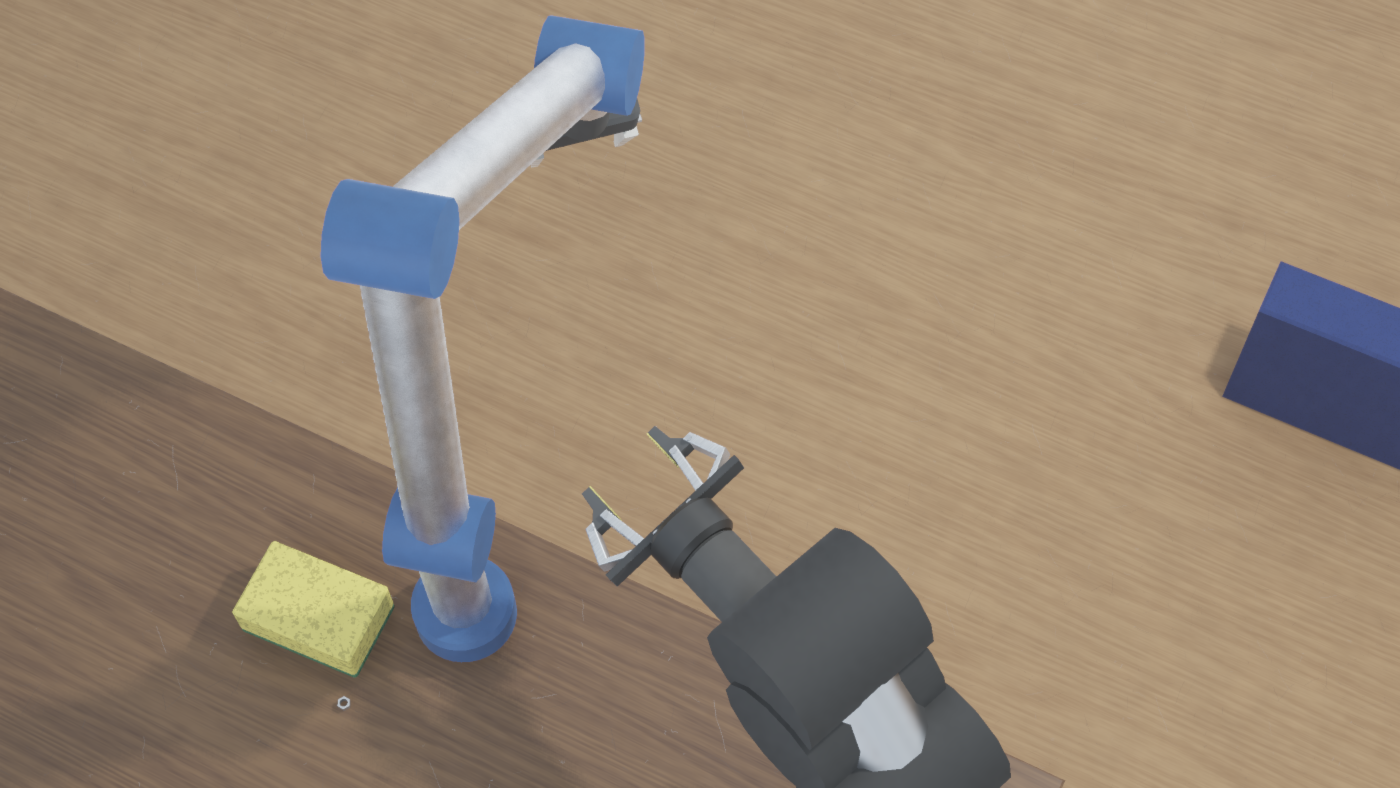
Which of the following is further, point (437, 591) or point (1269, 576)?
point (1269, 576)

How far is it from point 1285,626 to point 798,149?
35.47 inches

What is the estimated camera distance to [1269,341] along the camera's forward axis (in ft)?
8.334

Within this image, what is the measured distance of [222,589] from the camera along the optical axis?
179.9 centimetres

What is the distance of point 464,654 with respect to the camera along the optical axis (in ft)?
5.724

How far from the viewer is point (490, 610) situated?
1748 millimetres

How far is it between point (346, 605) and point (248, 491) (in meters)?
0.165

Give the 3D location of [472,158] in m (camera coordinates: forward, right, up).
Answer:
(1.405, -0.151, 0.156)

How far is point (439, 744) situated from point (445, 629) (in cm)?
9.3

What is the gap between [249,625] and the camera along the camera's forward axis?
1.755m

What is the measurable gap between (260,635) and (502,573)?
20.9cm

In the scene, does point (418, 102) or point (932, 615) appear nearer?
point (932, 615)

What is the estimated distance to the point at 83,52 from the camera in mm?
2986

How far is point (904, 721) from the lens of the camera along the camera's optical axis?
1494 millimetres

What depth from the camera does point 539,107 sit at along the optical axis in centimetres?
148.5

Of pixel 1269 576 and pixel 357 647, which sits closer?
pixel 357 647

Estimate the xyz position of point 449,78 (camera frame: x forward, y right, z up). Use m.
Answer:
(2.952, -0.349, 0.439)
